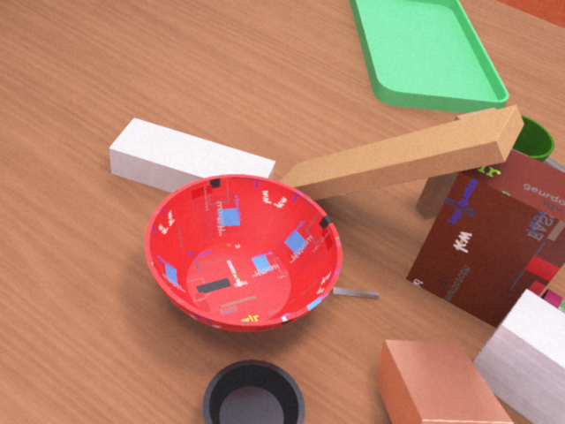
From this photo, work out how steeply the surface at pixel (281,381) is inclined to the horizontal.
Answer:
approximately 67 deg
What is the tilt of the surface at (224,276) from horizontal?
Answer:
approximately 0 deg
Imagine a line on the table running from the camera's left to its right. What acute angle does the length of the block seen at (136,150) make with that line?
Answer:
approximately 16 deg
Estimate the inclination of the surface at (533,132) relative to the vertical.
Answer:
approximately 8 deg
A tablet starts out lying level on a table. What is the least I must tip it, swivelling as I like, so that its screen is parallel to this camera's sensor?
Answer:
approximately 45 deg
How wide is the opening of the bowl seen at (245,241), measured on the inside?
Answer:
approximately 15.0 cm
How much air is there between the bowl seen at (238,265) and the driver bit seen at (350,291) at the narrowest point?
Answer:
approximately 2.9 cm
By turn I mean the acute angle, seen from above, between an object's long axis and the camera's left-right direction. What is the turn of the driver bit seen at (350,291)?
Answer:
approximately 2 deg
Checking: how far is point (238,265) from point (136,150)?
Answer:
approximately 15.4 cm
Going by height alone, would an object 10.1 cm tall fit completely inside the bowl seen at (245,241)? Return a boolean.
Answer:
false
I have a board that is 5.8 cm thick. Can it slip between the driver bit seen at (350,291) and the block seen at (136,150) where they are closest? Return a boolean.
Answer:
true
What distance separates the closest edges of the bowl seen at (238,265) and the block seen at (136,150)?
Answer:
approximately 1.4 cm
